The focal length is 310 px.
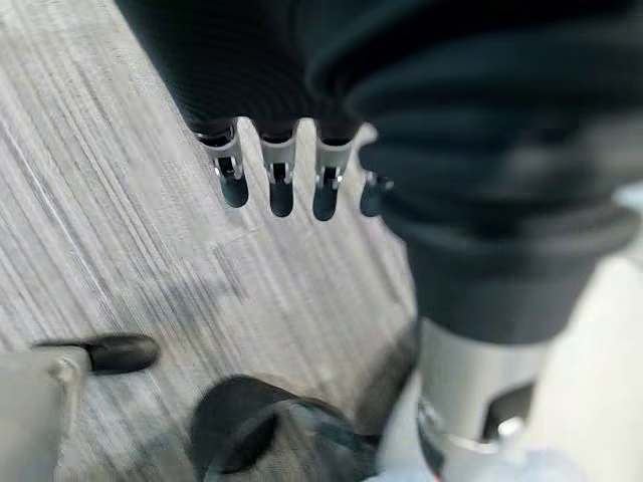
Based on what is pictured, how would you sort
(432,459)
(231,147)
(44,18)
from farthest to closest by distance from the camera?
(44,18) → (231,147) → (432,459)

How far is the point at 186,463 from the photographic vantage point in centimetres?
52.1

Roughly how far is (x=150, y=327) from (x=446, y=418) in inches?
21.45

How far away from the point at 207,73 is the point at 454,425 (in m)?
0.096

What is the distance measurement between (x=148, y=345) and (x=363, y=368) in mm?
420

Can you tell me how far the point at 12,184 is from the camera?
445 millimetres

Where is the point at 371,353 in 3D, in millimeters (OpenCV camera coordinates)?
(96, 211, 700)

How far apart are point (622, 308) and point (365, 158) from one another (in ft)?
2.102

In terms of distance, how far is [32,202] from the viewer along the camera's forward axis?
45.5 centimetres

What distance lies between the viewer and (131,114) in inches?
20.28

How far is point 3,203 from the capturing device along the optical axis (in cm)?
43.9

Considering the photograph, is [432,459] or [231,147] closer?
[432,459]

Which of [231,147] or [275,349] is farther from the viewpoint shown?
[275,349]

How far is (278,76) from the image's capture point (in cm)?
6.7

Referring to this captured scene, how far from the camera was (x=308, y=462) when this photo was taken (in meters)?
0.614

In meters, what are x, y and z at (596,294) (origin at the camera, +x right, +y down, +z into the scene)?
(0.414, 0.055, 0.485)

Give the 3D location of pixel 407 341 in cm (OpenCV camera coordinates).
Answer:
(19.0, 19.9, 75.6)

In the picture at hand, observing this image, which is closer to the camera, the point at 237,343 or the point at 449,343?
the point at 449,343

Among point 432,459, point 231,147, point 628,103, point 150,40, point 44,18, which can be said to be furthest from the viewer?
point 44,18

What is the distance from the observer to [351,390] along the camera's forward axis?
2.196 feet

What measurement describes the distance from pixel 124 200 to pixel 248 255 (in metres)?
0.215

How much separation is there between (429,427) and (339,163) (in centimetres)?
11.0

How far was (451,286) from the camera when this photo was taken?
6.3 centimetres
